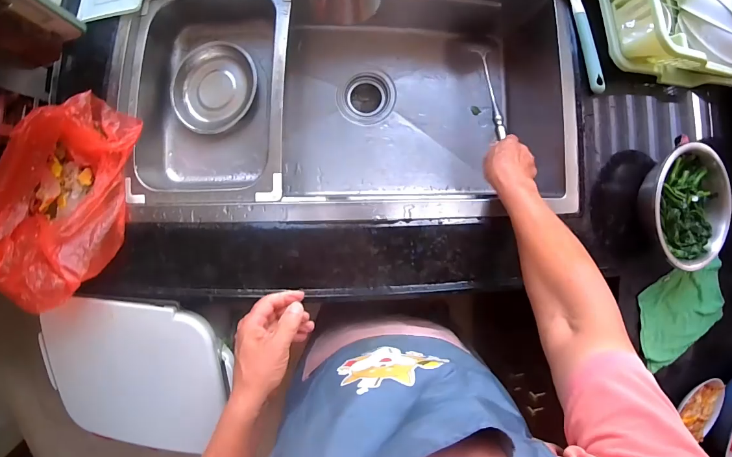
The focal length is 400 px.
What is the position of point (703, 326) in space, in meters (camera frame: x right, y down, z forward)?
(0.704, 0.237, 0.607)

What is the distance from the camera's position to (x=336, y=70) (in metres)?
0.74

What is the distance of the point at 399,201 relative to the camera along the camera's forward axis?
557 mm

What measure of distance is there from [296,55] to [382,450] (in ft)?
2.30

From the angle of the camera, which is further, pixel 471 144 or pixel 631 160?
pixel 471 144

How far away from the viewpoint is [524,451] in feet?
0.81

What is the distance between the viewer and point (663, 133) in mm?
1183

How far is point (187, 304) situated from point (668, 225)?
780 mm

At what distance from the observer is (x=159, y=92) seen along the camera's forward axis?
0.61m

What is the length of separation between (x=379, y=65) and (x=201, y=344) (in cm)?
60.4

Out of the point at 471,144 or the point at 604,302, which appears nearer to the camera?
the point at 604,302

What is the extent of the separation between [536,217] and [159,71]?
65.4 centimetres

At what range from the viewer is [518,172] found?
530 mm

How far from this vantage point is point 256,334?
1.396 feet

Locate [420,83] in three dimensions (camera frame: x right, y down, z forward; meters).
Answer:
(0.106, -0.294, 0.765)

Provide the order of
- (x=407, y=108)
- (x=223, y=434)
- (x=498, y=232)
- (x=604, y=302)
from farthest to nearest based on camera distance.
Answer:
(x=407, y=108), (x=498, y=232), (x=223, y=434), (x=604, y=302)

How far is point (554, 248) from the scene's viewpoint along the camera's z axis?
0.41m

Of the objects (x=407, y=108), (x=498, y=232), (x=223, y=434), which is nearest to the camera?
(x=223, y=434)

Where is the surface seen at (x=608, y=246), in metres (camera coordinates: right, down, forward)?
(0.394, 0.037, 0.567)

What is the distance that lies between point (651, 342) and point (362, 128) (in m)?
0.71

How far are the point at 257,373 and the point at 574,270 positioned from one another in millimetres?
351

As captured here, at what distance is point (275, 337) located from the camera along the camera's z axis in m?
0.42

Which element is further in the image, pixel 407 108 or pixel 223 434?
pixel 407 108
